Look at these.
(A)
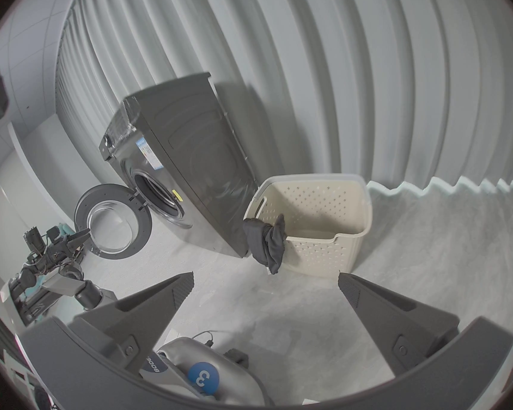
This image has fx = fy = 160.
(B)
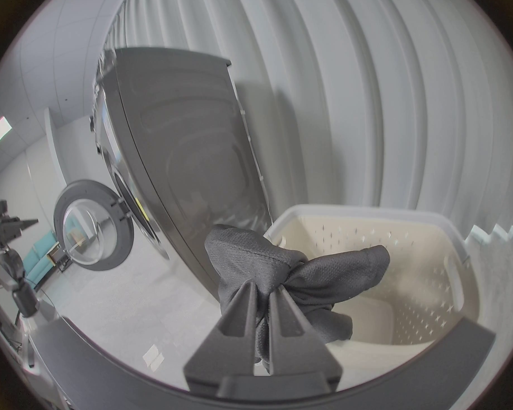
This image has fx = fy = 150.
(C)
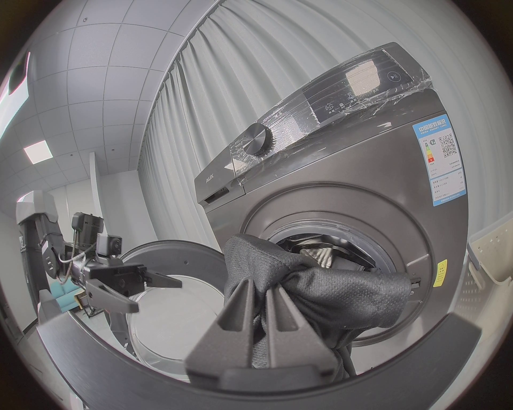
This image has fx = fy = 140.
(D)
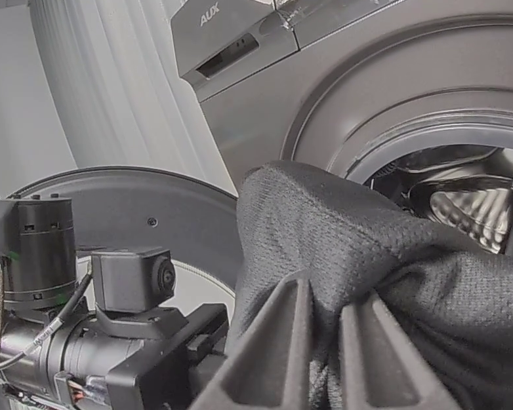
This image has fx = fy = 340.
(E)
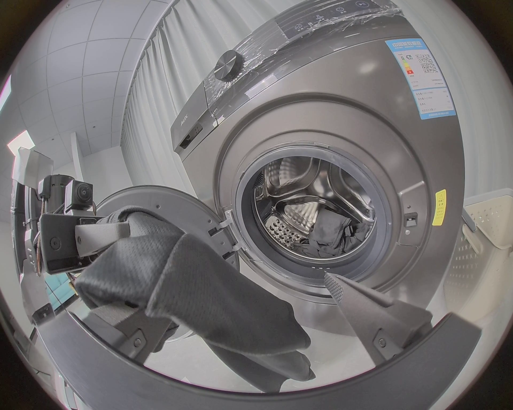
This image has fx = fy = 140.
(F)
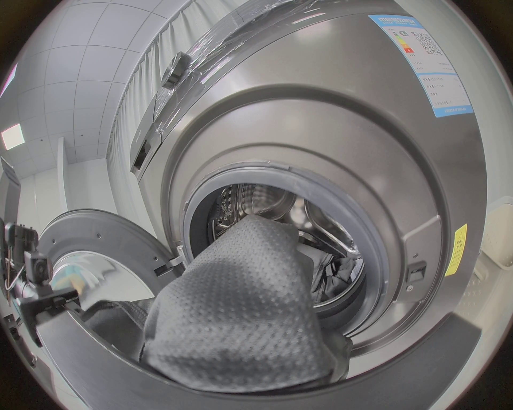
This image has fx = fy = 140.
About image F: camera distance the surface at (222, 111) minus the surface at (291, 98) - 34mm
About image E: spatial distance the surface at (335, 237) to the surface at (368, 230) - 138mm
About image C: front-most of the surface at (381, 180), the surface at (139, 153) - The surface at (381, 180)
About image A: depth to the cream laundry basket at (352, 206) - 537mm
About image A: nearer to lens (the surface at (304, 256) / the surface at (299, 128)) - The surface at (304, 256)
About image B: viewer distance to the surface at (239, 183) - 465mm
